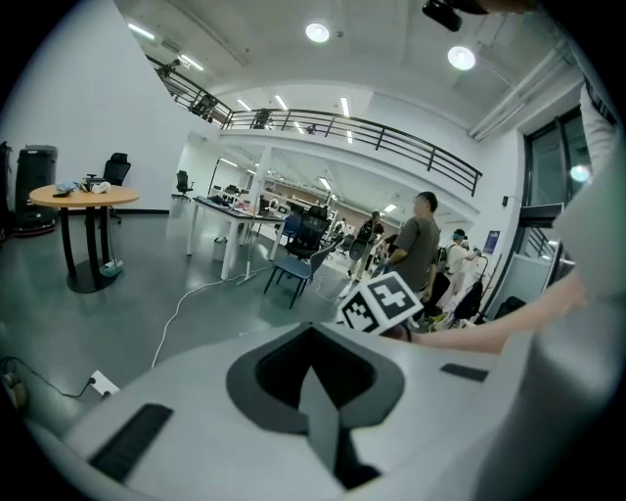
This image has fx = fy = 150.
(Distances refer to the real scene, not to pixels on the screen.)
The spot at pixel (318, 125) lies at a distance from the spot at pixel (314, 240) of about 2.87 m.
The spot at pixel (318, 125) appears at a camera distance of 2.93 m.
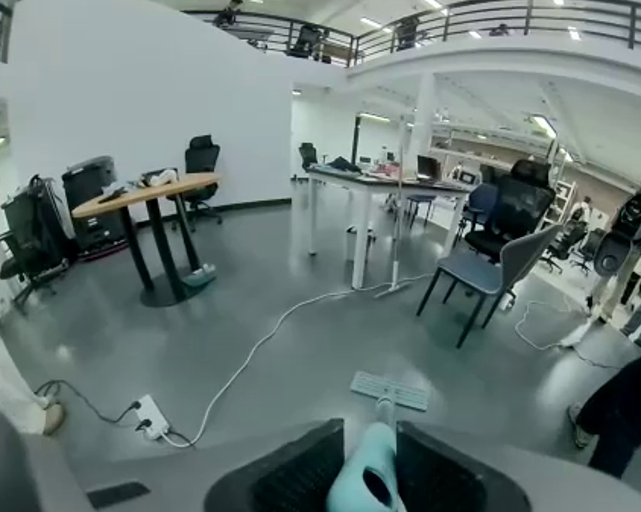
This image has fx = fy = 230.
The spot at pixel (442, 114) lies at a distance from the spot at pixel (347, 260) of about 3.00 m.
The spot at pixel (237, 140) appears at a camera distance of 2.93 m.
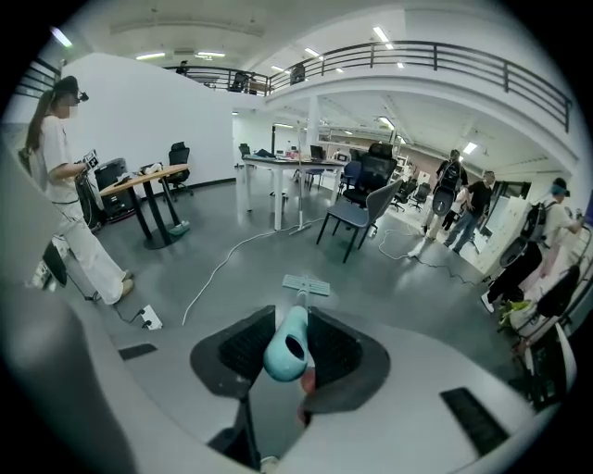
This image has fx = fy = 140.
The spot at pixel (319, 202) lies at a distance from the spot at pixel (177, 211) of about 2.31 m.
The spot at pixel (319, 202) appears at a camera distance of 2.41 m.
